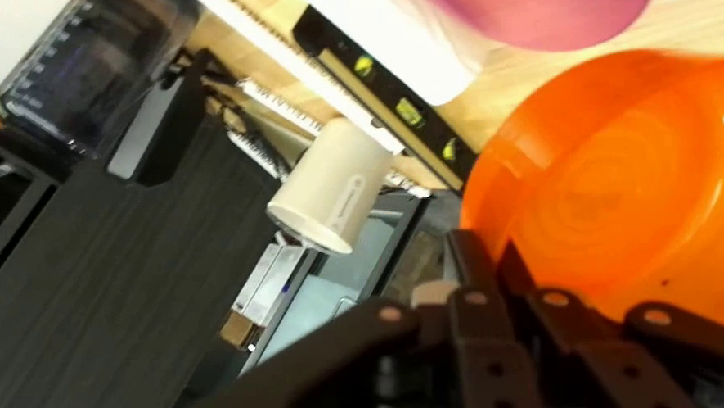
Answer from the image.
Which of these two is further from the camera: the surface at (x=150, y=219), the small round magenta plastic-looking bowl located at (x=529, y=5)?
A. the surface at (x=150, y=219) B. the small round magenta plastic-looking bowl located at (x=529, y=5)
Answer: A. the surface at (x=150, y=219)
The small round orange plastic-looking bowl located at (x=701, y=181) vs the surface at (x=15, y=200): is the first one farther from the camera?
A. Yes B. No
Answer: B. No
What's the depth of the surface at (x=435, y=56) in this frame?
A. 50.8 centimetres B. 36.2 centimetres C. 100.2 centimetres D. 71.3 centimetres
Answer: B. 36.2 centimetres
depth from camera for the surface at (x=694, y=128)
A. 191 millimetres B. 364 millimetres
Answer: A. 191 millimetres
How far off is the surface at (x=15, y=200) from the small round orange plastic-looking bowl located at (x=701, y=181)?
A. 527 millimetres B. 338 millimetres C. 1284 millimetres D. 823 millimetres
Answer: C. 1284 millimetres
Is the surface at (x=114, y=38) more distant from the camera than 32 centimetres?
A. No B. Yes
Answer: B. Yes
